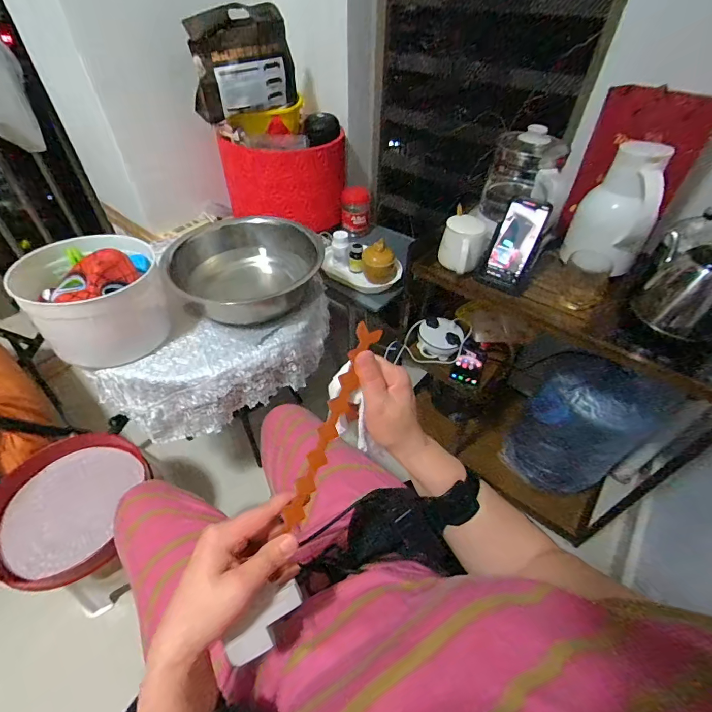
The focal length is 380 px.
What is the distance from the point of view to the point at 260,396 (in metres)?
0.831

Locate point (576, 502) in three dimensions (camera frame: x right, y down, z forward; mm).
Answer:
(656, 434, 1127)

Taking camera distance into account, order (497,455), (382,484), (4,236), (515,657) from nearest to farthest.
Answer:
(515,657) < (382,484) < (497,455) < (4,236)

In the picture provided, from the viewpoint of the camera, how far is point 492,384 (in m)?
1.155

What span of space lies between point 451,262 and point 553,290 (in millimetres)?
226

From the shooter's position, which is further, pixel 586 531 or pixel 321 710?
pixel 586 531

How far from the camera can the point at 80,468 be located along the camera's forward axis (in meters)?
0.967

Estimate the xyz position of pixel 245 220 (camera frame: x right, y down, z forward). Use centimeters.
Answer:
(-25.6, -31.4, 87.9)

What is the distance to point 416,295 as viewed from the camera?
42.51 inches

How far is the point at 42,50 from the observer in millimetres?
1049

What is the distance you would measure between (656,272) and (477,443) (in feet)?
2.442

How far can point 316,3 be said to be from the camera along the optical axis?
115.2cm

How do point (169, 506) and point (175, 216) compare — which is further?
point (175, 216)

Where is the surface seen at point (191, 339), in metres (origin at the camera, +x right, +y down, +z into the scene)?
(-0.357, -0.036, 0.821)

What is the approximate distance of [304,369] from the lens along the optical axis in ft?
3.128

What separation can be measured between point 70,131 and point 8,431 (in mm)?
975

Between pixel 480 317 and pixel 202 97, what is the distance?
0.988m

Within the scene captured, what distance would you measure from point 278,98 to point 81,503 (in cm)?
121.5

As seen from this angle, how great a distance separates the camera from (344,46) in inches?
46.59

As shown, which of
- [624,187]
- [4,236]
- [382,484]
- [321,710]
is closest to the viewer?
[321,710]

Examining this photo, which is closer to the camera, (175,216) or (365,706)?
(365,706)

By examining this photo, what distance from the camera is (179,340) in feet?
2.699

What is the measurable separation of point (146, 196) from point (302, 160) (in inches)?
20.26
